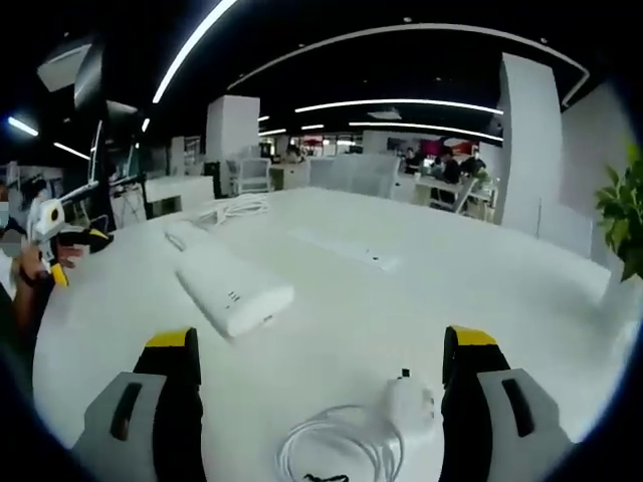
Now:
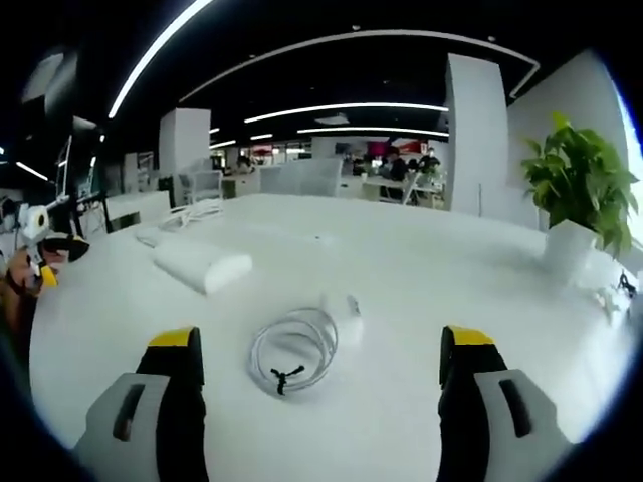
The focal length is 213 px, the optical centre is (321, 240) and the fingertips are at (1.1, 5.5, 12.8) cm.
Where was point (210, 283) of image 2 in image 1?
[235, 323]
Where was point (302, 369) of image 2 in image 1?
[345, 477]
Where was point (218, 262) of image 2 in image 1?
[249, 296]
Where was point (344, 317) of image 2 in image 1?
[415, 425]
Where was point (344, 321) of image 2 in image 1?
[414, 430]
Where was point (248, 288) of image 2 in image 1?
[286, 332]
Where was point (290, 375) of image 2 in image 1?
[327, 481]
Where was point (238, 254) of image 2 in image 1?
[276, 283]
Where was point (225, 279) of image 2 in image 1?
[256, 316]
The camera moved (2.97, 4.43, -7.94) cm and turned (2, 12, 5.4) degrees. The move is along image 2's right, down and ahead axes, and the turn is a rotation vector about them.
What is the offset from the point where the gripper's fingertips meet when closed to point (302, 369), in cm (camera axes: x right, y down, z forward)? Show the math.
Match in image 1: (345, 477)
Lens distortion: too large to triangulate
Depth ≈ 14.3 cm
Right of the camera ≈ -1.4 cm
Down from the camera ≈ 10.0 cm
Offset = (right, down, depth) − fingertips = (-1.4, 10.0, 14.3) − (1.1, 5.5, 12.8) = (-2.5, 4.5, 1.5) cm
Between the fingers? no
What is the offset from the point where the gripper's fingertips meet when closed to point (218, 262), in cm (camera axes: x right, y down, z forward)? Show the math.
Match in image 1: (249, 296)
Lens distortion: small
Corrected for the turn = (249, 296) rotated by (-2, -12, -5.4) degrees = (200, 320)
Parallax in y = 320 − 262 = 58 px
Pixels from centre = 320 − 240 = 80 px
Depth = (focal length × move down − pixels from centre × move ahead) / parallax = (213 × 4.43 − 80 × (-7.94)) / 58 = (943.59 − (-635.2)) / 58 = 1578.79 / 58 = 27.2 cm
Right of the camera ≈ -14.4 cm
Down from the camera ≈ 3.1 cm
Offset = (right, down, depth) − fingertips = (-14.4, 3.1, 27.2) − (1.1, 5.5, 12.8) = (-15.5, -2.4, 14.4) cm
Between the fingers? no
